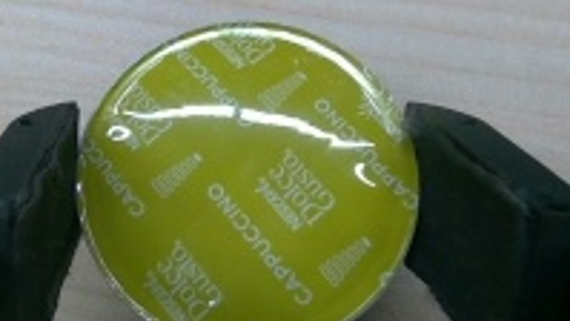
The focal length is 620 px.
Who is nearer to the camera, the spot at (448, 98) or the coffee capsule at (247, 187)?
The coffee capsule at (247, 187), it seems.
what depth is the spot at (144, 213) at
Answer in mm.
Somewhere near 83 millimeters.
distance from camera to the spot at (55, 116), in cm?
The camera is 8.8 centimeters from the spot at (55, 116).
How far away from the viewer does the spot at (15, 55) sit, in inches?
Depth: 5.5 inches.
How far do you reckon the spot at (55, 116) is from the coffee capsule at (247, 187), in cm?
That's roughly 3.0 centimeters.
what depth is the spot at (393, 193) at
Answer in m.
I'd say 0.087 meters.
